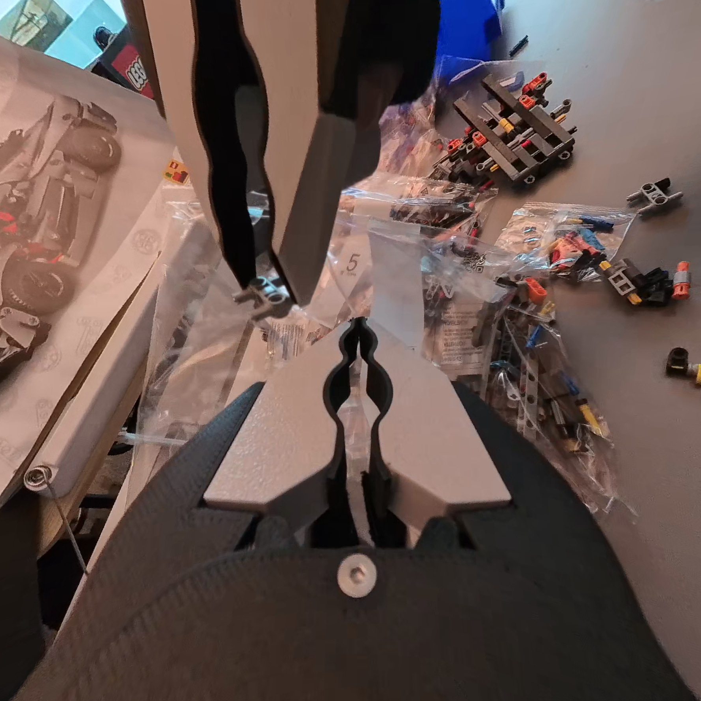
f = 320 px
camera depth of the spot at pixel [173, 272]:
8.8 in.
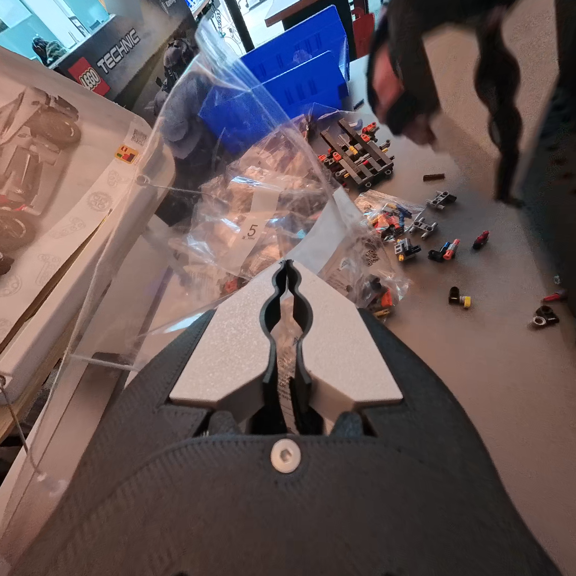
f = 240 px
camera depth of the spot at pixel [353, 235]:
7.2 in.
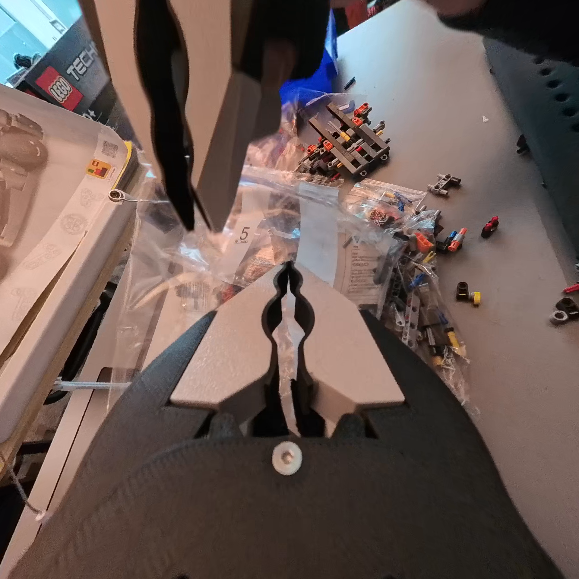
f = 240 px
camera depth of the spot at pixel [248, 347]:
3.1 in.
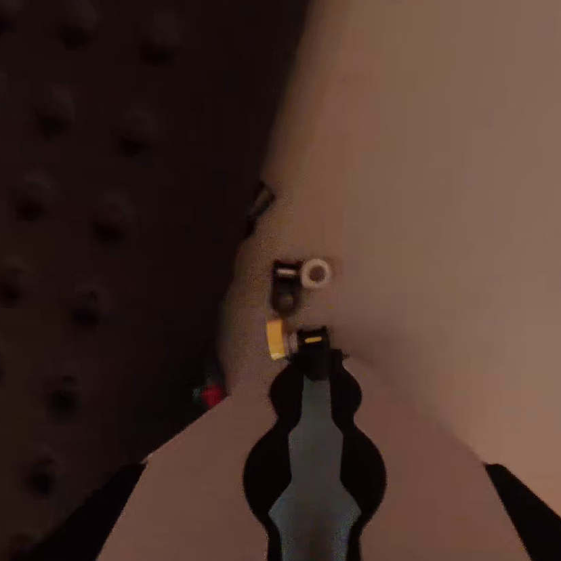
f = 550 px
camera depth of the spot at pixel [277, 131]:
6.7 in.
